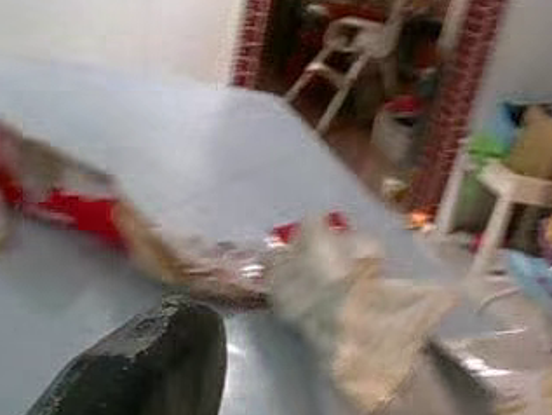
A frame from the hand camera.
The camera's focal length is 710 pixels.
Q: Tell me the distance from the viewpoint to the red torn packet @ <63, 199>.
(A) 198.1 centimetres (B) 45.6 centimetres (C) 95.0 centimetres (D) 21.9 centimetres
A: (B)
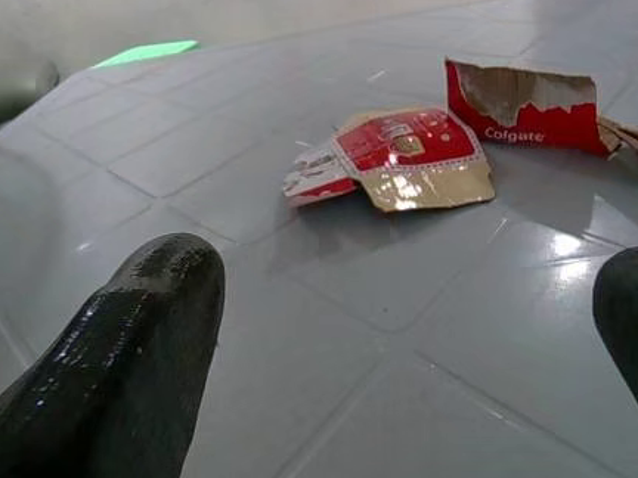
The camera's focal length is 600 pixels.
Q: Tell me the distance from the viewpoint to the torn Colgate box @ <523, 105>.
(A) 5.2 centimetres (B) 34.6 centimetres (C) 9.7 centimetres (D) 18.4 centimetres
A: (B)
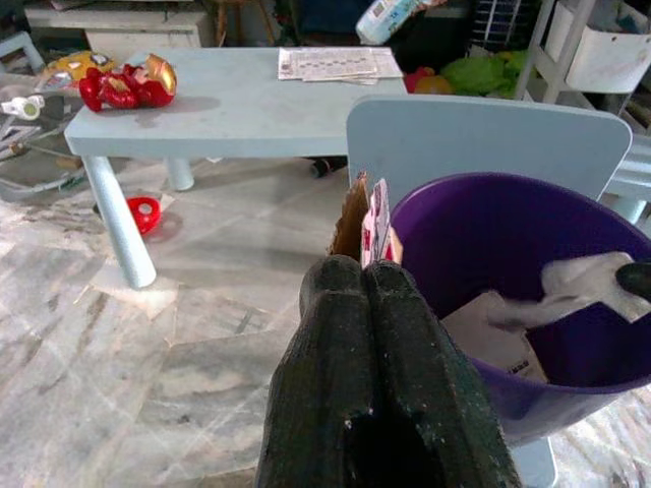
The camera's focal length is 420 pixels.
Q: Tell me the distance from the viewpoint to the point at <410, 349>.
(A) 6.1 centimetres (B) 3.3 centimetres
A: (A)
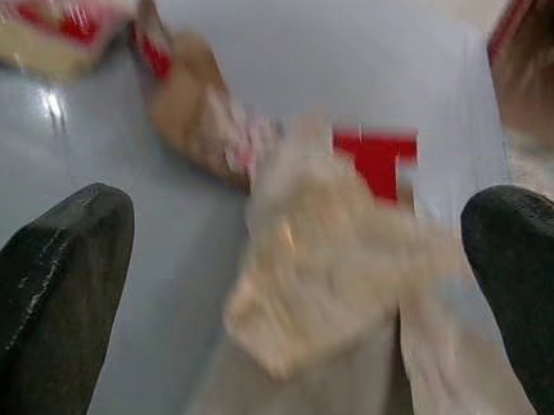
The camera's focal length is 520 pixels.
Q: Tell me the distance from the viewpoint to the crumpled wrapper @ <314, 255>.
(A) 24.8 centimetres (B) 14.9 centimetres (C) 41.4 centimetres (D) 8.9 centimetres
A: (A)
